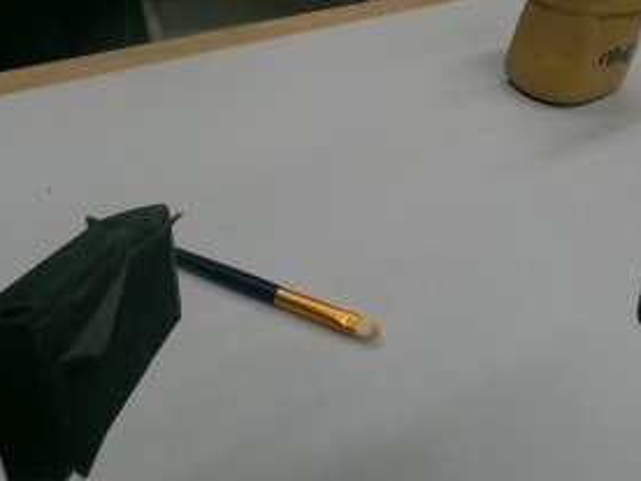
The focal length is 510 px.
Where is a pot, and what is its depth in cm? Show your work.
Position in the image: (579, 33)
Edges: (525, 6), (636, 45)
Apparent span = √((636 - 525)² + (45 - 6)²) = 118 px
Real span ≈ 7.4 cm
Distance from the camera = focal length × real span / apparent span = 510 × 7.4 / 118 = 32.0 cm
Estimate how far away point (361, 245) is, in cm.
23.1
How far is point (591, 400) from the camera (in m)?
0.171
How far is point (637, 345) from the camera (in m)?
0.189
